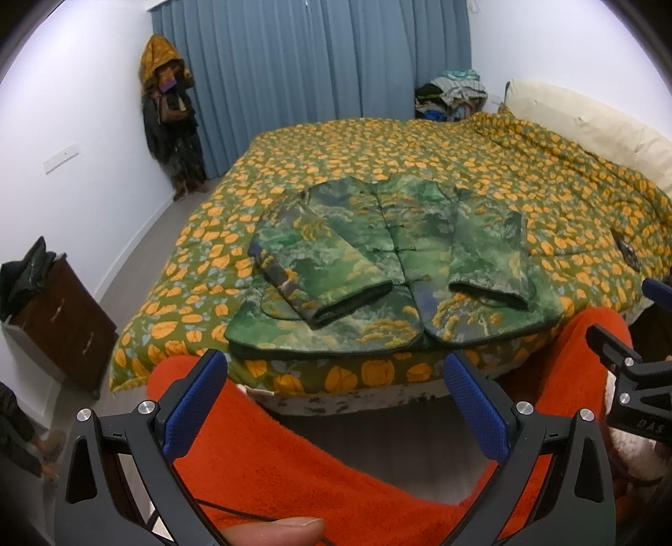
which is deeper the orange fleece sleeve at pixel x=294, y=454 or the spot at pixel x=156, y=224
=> The spot at pixel x=156, y=224
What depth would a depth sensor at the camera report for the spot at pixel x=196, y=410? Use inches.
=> About 3.0 in
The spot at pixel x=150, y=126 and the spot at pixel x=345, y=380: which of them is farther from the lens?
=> The spot at pixel x=150, y=126
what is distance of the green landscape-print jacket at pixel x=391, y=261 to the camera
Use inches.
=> About 17.2 in
